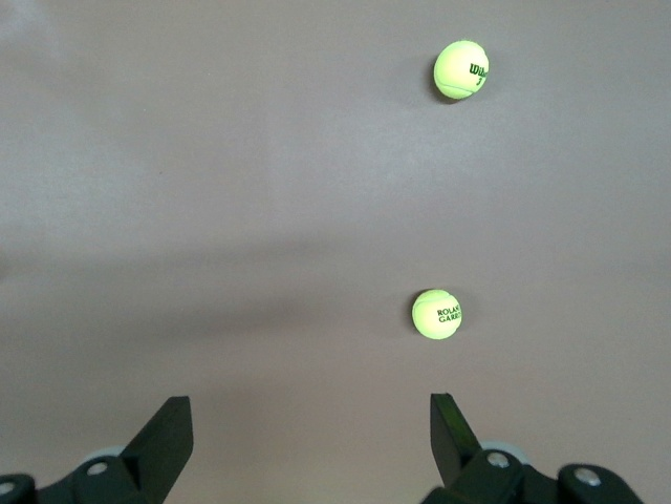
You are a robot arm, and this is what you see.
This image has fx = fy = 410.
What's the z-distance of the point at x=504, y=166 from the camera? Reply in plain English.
The distance between the lens and the point at x=504, y=166 is 0.565 meters.
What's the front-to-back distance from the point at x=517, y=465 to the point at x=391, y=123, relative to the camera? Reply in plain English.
The point at x=391, y=123 sits deeper in the scene than the point at x=517, y=465, by 0.457 meters.
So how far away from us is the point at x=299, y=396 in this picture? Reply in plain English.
The depth of the point at x=299, y=396 is 0.625 meters.
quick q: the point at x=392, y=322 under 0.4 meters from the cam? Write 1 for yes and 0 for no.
0
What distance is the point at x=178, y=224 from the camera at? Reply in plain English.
The distance between the lens and the point at x=178, y=224 is 0.585 meters.
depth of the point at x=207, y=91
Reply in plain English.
The distance from the camera to the point at x=207, y=91 is 0.556 meters.
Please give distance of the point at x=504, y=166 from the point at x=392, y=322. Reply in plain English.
A straight line from the point at x=504, y=166 to the point at x=392, y=322 would be 0.274 meters long.
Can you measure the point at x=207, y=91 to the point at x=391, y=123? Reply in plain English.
The real-world distance between the point at x=207, y=91 and the point at x=391, y=123 is approximately 0.258 meters.
